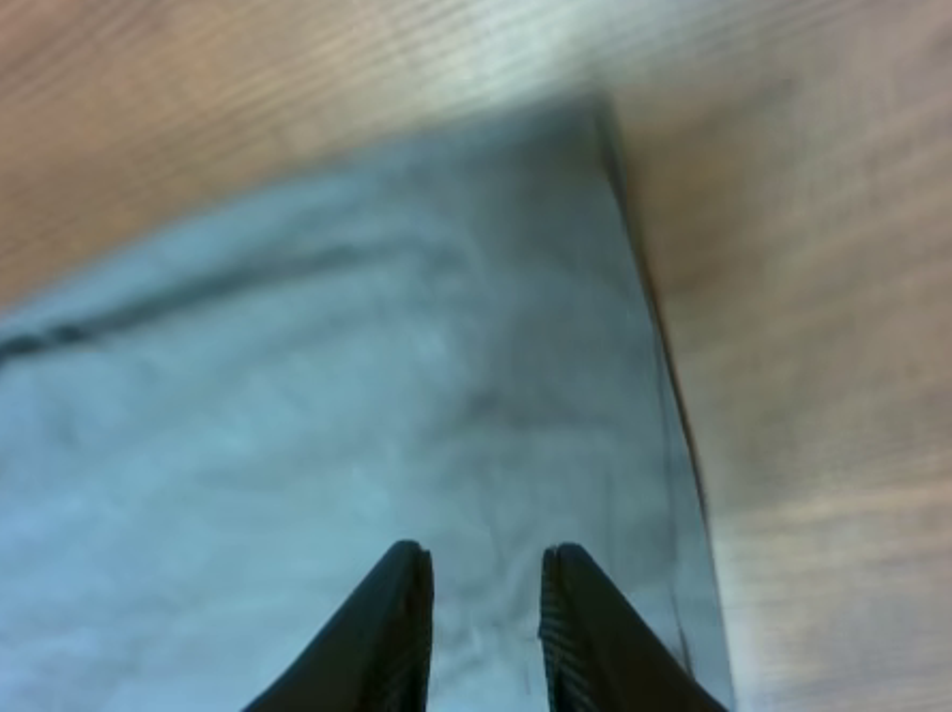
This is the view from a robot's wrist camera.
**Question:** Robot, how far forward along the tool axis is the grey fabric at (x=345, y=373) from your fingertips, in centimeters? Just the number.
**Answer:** 13.0

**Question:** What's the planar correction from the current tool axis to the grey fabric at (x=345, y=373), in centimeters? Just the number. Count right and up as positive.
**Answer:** -4.6, -3.9

